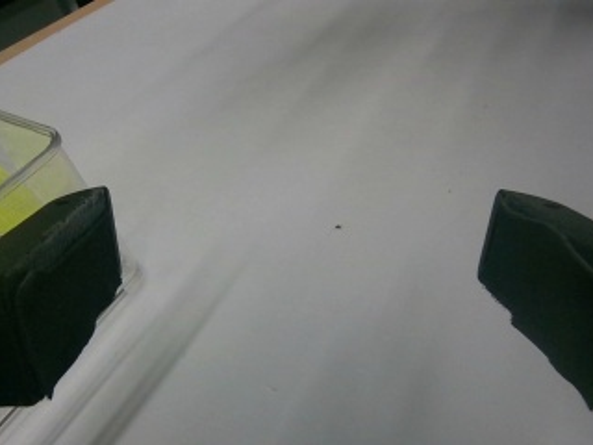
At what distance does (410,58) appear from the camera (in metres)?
0.28

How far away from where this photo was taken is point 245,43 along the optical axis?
333mm

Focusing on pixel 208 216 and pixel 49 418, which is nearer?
pixel 49 418

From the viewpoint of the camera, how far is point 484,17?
0.31 meters

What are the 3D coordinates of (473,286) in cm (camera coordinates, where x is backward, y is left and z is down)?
(-16.3, -7.0, 2.5)

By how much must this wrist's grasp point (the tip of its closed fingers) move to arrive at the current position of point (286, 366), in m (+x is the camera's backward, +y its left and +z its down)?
(-0.038, 0.007, 0.052)

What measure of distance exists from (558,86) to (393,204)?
13.5cm

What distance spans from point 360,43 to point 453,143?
132mm

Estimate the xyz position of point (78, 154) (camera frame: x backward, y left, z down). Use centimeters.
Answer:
(-25.7, 14.4, -4.5)

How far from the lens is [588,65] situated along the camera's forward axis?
253 mm

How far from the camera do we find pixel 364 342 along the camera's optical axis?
153 mm

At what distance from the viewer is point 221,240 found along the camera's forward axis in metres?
0.19

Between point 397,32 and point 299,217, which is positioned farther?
point 397,32

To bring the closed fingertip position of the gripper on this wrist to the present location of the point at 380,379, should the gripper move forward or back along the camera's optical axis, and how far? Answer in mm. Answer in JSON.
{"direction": "forward", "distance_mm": 31}

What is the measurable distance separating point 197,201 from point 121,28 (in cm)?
28.6

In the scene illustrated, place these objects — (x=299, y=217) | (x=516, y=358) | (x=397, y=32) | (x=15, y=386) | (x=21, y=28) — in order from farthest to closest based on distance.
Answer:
(x=21, y=28), (x=397, y=32), (x=299, y=217), (x=516, y=358), (x=15, y=386)

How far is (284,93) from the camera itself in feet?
0.90

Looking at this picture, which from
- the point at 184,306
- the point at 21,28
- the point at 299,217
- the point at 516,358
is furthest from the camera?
the point at 21,28

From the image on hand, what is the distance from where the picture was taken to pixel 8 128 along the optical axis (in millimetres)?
146

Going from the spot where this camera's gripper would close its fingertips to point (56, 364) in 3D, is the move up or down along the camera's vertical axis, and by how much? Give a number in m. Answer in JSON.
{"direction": "down", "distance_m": 0.023}

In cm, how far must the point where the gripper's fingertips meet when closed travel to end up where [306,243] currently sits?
7.6

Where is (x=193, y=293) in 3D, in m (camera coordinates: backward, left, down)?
(-0.176, 0.046, 0.032)

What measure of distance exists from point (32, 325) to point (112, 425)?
102mm

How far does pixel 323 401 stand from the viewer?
140mm

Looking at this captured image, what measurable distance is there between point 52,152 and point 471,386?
158mm

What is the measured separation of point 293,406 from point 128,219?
13.2cm

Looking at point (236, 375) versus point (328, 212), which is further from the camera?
point (328, 212)
